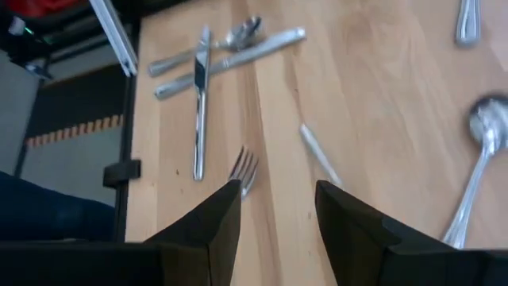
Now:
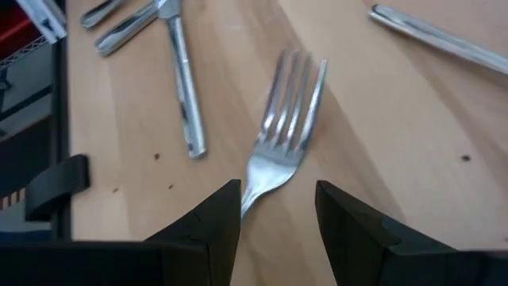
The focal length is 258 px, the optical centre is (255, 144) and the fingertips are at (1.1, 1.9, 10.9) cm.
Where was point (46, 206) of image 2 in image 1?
[115, 182]
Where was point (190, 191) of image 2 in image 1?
[191, 198]
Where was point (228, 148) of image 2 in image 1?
[214, 179]
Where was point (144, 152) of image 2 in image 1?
[171, 168]
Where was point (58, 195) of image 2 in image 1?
[121, 179]
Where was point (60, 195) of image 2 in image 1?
[122, 179]
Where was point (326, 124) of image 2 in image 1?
[260, 182]
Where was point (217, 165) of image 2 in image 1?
[206, 187]
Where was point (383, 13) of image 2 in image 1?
[304, 131]
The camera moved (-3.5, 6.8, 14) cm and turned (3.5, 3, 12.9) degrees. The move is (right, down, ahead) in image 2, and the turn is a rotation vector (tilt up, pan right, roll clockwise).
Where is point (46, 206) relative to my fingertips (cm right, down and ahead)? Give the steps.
Match in image 1: (115, 182)
Lens distortion: small
With the camera's turn undone = (115, 182) rotated by (-3.5, -3, -12.9) degrees = (109, 233)
Parallax in x = 109 - 46 = 63 px
Pixels from centre = 109 - 255 = -146 px
Depth = (focal length * move right - pixels from centre * move ahead) / parallax = (258 * (-3.5) - (-146) * 14) / 63 = (-903 - (-2044)) / 63 = 1141 / 63 = 18.1 cm
Right of the camera: about -14.9 cm
Down from the camera: about 4.4 cm
From the fingertips = (right, down, depth) - fingertips = (-14.9, 4.4, 18.1) - (1.1, 1.9, 10.9) = (-16.0, 2.5, 7.2) cm
Between the fingers? no
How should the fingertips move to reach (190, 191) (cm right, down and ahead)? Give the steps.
Match in image 1: (191, 198)
Lens distortion: small
With the camera's turn undone = (191, 198) rotated by (-3.5, -3, -12.9) degrees = (191, 230)
Parallax in y = 230 - 191 = 39 px
Pixels from centre = 230 - 144 = 86 px
Depth = (focal length * move down - pixels from centre * move ahead) / parallax = (258 * 6.8 - 86 * 14) / 39 = (1754.4 - 1204) / 39 = 550.4 / 39 = 14.1 cm
Right of the camera = (x - centre x) * depth / focal length = (190 - 255) * 14.1 / 258 = -3.6 cm
Down from the camera = (y - centre y) * depth / focal length = (191 - 144) * 14.1 / 258 = 2.6 cm
From the fingertips = (right, down, depth) - fingertips = (-3.6, 2.6, 14.1) - (1.1, 1.9, 10.9) = (-4.7, 0.7, 3.2) cm
Between the fingers? no
